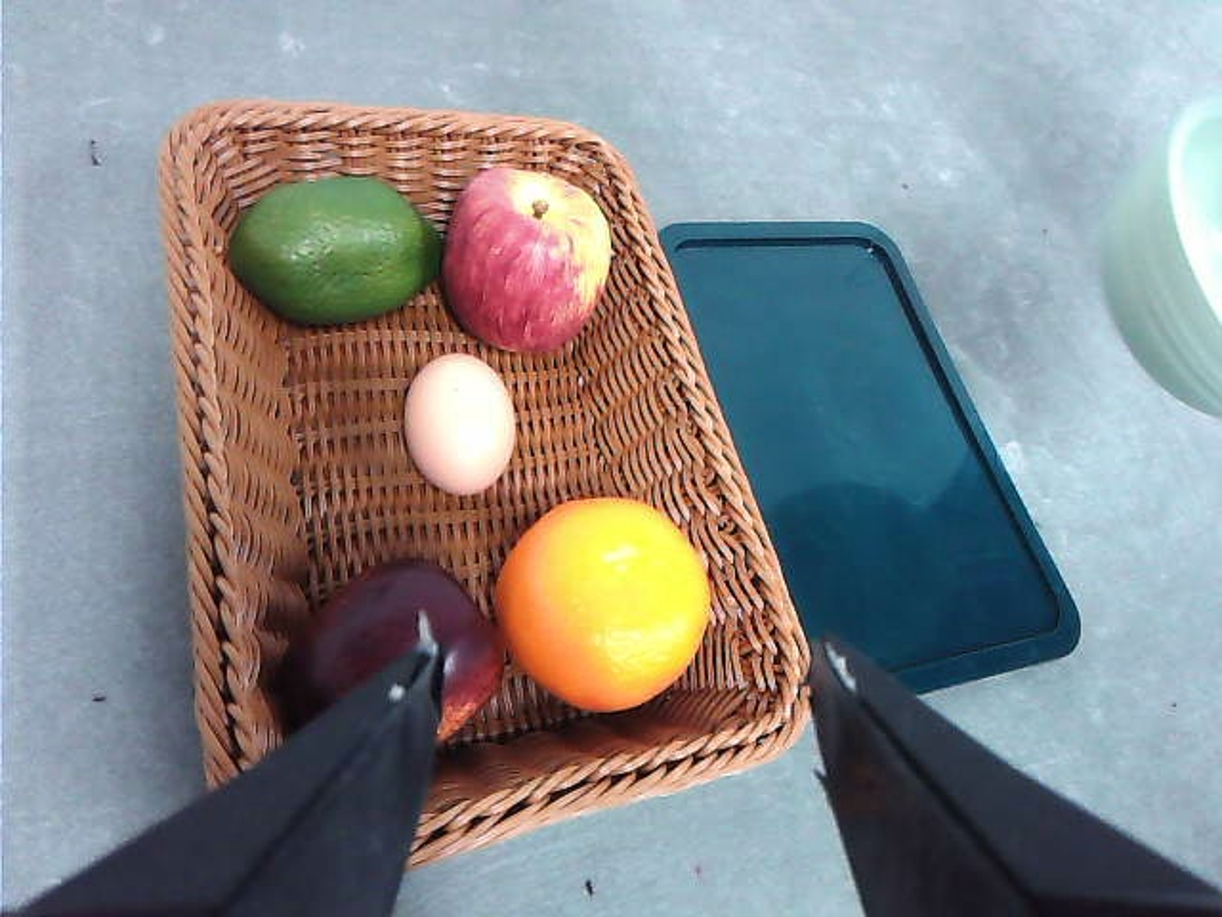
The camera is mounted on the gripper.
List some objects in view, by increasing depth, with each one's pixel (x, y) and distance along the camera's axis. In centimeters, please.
red apple: [373, 619], 26.8 cm
orange fruit: [604, 602], 29.2 cm
egg: [459, 413], 33.6 cm
green avocado: [344, 249], 34.2 cm
brown wicker basket: [298, 478], 34.6 cm
red apple: [527, 255], 34.7 cm
dark teal tray: [898, 528], 43.3 cm

